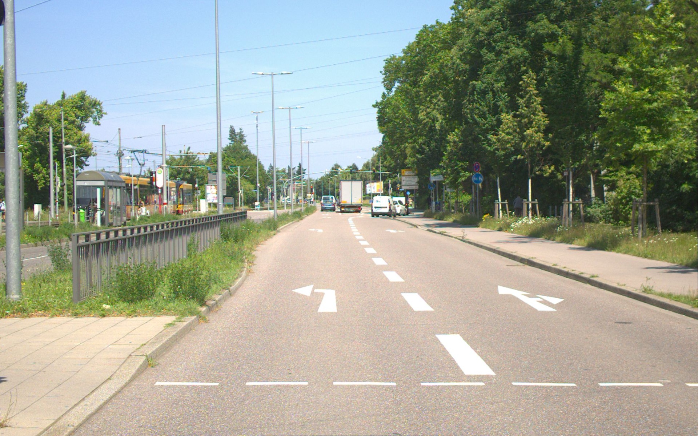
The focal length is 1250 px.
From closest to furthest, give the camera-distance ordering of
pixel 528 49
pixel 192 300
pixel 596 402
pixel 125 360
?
pixel 596 402 < pixel 125 360 < pixel 192 300 < pixel 528 49

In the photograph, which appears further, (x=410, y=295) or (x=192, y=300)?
(x=410, y=295)

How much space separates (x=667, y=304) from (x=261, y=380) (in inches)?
336

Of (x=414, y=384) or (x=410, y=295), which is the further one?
(x=410, y=295)

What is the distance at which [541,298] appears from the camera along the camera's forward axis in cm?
1890

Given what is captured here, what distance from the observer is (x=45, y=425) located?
7986mm

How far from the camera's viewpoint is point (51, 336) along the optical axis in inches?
495

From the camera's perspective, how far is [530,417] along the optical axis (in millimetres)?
8499

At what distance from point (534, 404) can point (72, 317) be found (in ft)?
23.4

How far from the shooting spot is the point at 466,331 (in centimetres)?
1392

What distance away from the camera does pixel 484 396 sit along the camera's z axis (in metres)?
9.47

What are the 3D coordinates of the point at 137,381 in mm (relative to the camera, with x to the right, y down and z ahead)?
(-1673, 1339, 9983)

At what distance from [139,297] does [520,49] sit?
45.6 metres

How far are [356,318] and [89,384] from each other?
20.4ft

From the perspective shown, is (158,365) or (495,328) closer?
(158,365)

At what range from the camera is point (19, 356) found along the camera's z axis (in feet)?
35.9

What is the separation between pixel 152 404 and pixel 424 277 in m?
15.0

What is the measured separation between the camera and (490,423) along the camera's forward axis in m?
8.35

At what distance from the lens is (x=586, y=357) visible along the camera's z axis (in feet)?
38.5

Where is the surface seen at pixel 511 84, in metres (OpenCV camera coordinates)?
(7.75, -6.01, 58.57)

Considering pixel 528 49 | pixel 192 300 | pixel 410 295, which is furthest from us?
pixel 528 49

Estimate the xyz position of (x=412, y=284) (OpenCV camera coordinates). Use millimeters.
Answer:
(1126, 1208, 21378)

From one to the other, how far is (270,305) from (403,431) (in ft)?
31.2
